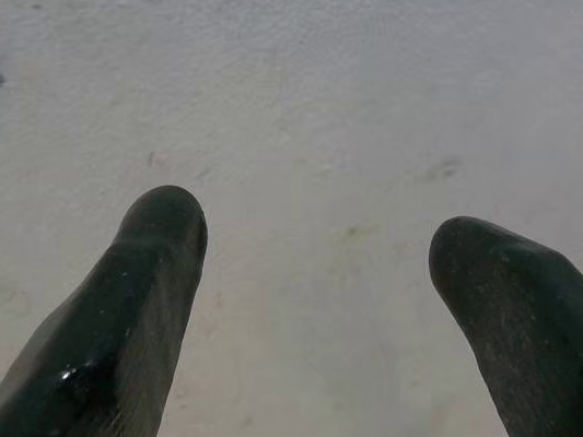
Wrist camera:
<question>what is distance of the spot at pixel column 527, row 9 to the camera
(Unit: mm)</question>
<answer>Around 238 mm.</answer>
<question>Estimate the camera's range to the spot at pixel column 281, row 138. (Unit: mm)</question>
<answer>Around 259 mm.</answer>
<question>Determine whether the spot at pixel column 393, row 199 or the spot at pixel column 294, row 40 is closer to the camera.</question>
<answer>The spot at pixel column 294, row 40.</answer>
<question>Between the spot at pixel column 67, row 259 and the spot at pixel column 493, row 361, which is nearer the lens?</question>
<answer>The spot at pixel column 493, row 361.</answer>
